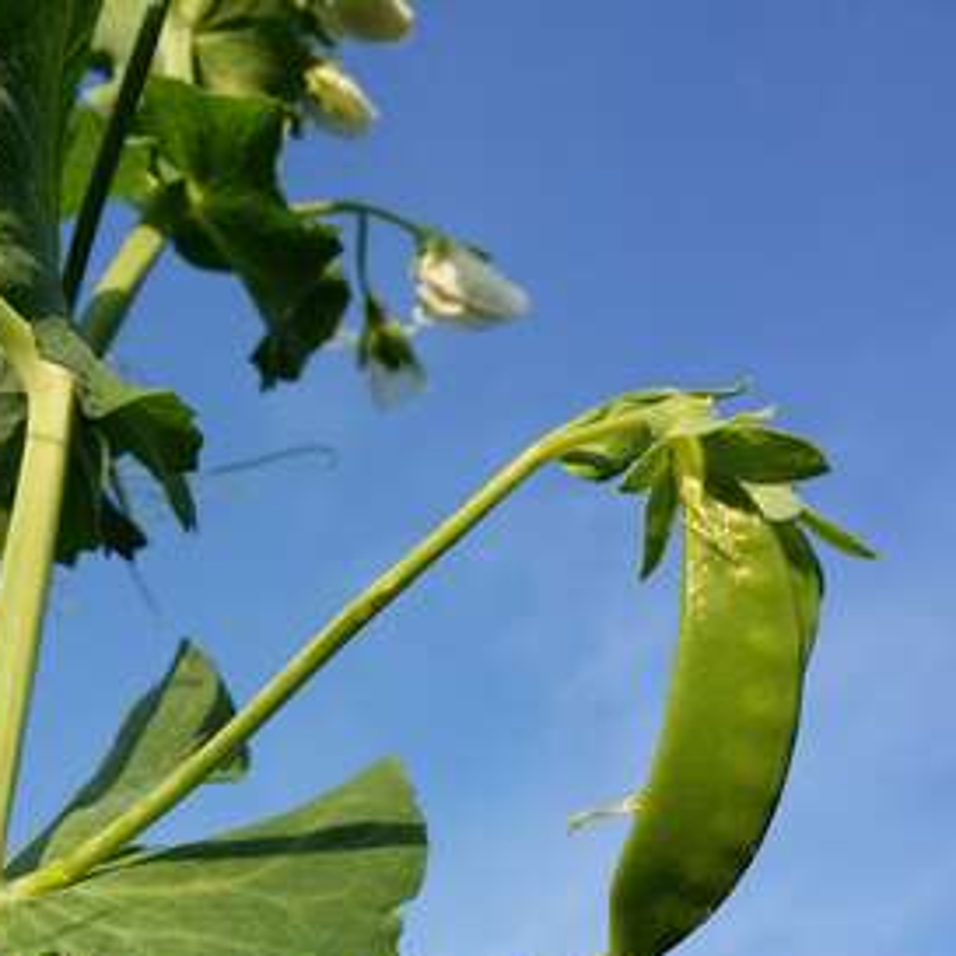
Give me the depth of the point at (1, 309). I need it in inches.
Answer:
Approximately 16.0 in.
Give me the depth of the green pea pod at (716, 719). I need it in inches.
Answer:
Approximately 13.3 in.
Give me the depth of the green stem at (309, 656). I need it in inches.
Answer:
Approximately 14.0 in.
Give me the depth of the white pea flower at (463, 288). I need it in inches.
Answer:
Approximately 23.3 in.
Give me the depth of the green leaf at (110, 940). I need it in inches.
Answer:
Approximately 14.3 in.
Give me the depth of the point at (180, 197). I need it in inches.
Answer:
Approximately 20.3 in.
